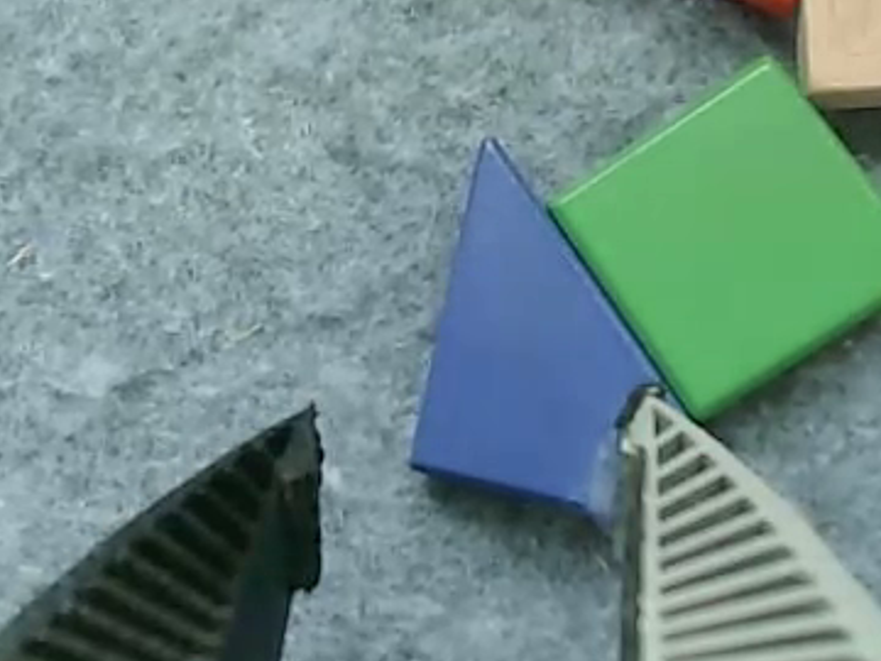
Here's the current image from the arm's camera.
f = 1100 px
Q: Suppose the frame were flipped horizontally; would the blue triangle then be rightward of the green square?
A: yes
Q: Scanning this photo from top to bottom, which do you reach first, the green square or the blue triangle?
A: the green square
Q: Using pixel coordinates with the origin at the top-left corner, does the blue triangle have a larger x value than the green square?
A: no
